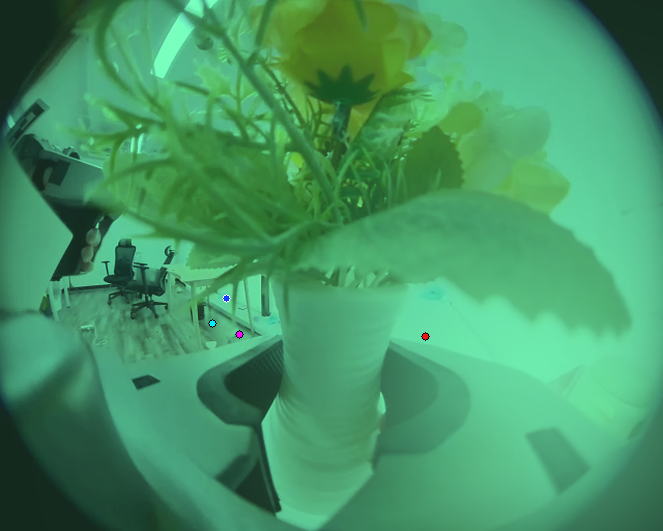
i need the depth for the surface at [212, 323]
Maybe 159cm.
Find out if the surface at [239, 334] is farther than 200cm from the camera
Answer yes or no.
no
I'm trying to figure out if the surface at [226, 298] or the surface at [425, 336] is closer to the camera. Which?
The surface at [425, 336] is closer.
